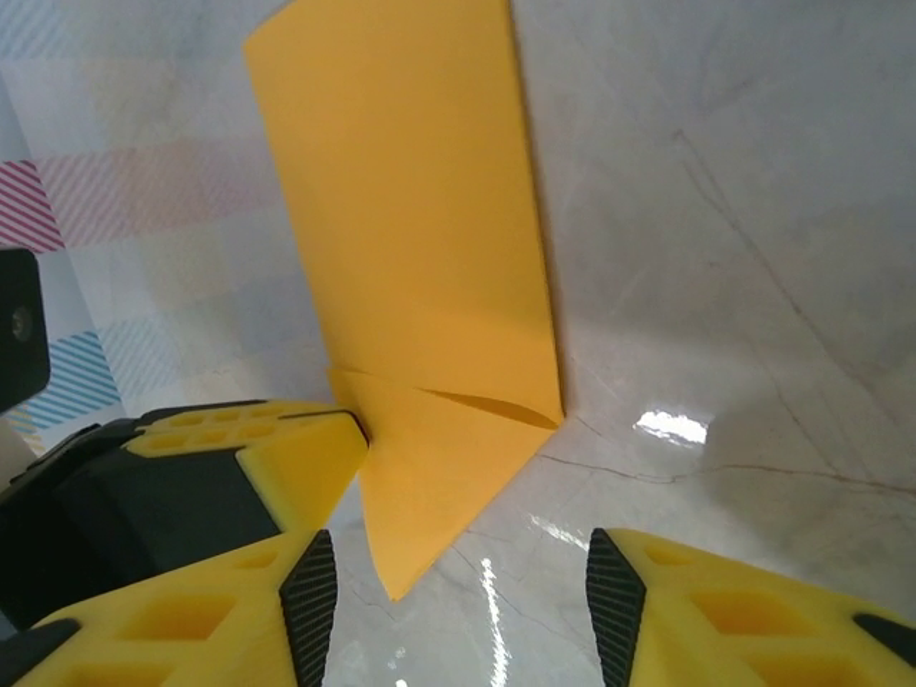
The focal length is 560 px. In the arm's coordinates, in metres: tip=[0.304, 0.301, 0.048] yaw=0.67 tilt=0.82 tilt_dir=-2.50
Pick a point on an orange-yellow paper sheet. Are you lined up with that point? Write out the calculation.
Orange-yellow paper sheet: at (392, 103)
Going straight down, the gripper lands at: (589, 464)
Offset right in the picture ≈ -0.055 m
Offset up in the picture ≈ 0.068 m
Picture right, in the arm's axes = (cos(yaw), sin(yaw)) = (cos(0.67), sin(0.67)) = (0.784, 0.621)
Picture up, in the arm's axes = (-sin(yaw), cos(yaw)) = (-0.621, 0.784)
Move = offset right × picture right + offset up × picture up = -0.055 × (0.784, 0.621) + 0.068 × (-0.621, 0.784) = (-0.085, 0.019) m
Goal = tip + move = (0.304, 0.301) + (-0.085, 0.019) = (0.219, 0.320) m
Distance to move = √((-0.085)² + 0.019²) = 0.087 m
Lined up (within 0.02 m)? 0.087 ≥ 0.02, so no
